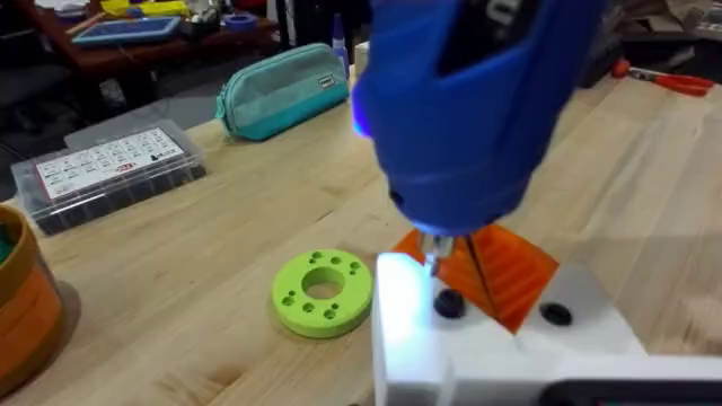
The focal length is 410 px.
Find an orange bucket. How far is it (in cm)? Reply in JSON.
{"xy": [23, 316], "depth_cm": 29.2}
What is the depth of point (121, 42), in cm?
130.7
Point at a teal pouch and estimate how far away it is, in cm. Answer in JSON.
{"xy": [282, 84], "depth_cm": 62.5}
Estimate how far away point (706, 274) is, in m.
0.390
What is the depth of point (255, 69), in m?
0.588
